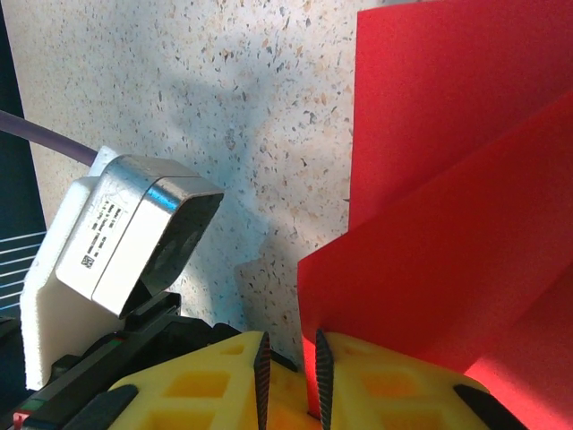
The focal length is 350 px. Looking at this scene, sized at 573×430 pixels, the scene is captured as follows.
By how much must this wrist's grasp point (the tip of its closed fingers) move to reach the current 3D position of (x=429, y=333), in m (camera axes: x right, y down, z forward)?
(0.037, -0.004, 0.000)

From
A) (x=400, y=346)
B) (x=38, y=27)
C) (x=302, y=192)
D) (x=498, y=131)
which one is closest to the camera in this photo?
(x=498, y=131)

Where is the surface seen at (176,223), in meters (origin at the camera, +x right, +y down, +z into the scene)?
(-0.031, 0.001, 0.098)

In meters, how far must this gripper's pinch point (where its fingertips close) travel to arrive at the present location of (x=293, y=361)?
0.06

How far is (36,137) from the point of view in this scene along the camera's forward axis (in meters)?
0.14

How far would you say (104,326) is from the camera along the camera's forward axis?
5.04 inches

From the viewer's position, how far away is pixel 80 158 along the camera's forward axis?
0.461 feet

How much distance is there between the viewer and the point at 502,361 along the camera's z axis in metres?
0.09

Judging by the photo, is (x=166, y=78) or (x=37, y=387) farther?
(x=166, y=78)

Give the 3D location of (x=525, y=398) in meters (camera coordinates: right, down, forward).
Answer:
(0.058, 0.044, 0.085)

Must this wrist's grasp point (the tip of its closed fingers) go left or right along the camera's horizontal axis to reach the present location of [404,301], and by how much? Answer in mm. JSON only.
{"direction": "right", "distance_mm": 30}

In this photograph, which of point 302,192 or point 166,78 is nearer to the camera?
point 302,192

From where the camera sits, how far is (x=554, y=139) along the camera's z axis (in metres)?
0.07

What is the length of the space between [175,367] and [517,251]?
78 mm

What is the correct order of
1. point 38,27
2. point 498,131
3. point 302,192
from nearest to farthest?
point 498,131 → point 302,192 → point 38,27

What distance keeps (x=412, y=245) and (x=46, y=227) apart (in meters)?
0.60

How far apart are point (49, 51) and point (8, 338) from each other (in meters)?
0.29

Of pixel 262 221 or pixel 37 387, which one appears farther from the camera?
pixel 262 221

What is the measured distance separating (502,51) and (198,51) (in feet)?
0.40

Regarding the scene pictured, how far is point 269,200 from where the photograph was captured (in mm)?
140

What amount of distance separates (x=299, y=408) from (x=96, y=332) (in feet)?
0.25

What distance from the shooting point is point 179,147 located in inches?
7.16

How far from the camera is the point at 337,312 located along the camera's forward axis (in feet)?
0.33

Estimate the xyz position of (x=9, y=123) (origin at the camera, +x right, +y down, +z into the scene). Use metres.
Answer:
(-0.104, -0.036, 0.130)

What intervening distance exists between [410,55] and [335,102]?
0.03 metres

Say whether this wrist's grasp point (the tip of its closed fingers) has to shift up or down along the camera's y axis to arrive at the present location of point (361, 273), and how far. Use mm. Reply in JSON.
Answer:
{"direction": "up", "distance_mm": 19}

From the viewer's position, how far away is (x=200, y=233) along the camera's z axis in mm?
131
